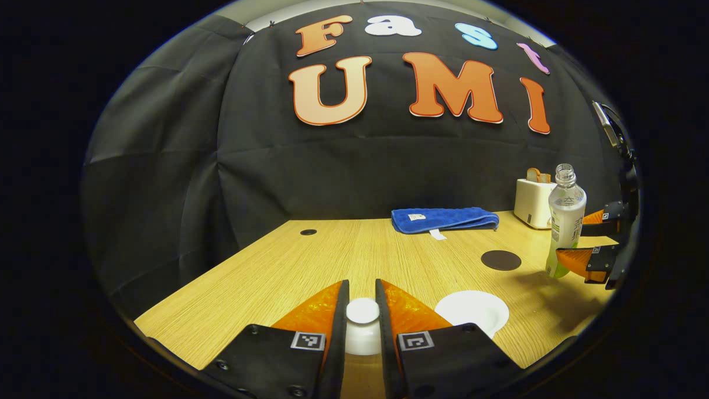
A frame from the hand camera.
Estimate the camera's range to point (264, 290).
27 cm.
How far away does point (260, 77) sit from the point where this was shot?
54 cm.
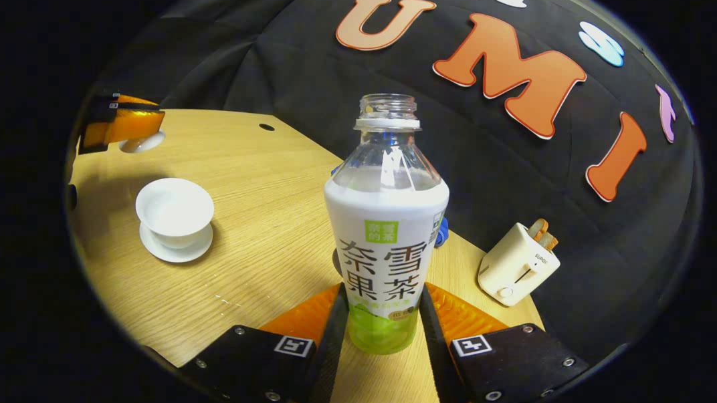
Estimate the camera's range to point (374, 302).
10 cm.
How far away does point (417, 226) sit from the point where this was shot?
8 cm.
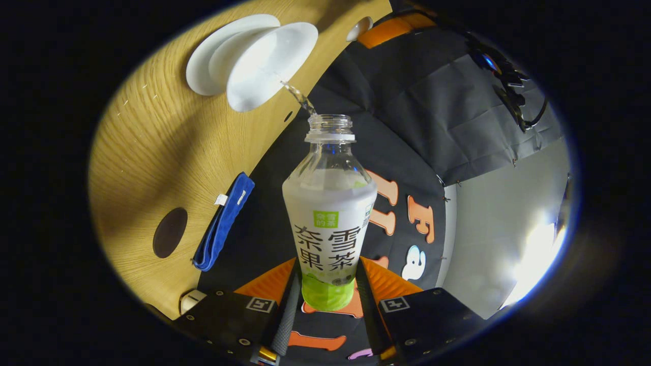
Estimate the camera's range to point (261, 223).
50 cm.
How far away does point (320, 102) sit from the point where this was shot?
67 cm.
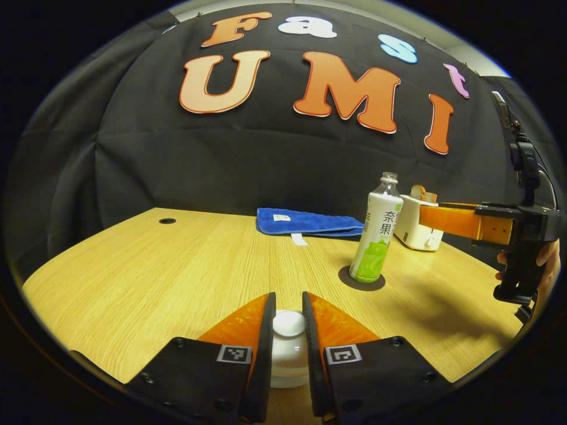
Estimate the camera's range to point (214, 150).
57 cm.
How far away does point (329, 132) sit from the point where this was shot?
55 cm.
